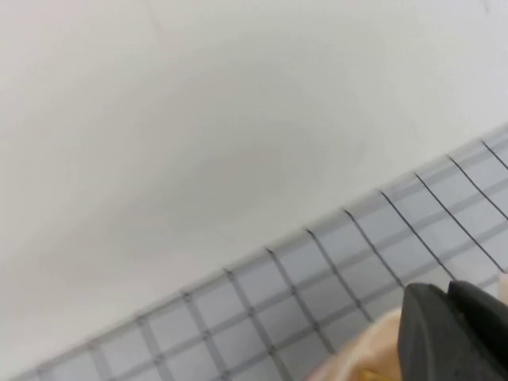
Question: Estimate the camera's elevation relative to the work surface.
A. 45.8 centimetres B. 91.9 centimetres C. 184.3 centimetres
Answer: A

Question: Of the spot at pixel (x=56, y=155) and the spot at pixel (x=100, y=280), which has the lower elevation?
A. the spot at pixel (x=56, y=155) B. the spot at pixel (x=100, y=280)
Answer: B

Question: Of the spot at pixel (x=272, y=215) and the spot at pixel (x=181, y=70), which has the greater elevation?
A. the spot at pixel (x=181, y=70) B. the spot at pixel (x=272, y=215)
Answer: A

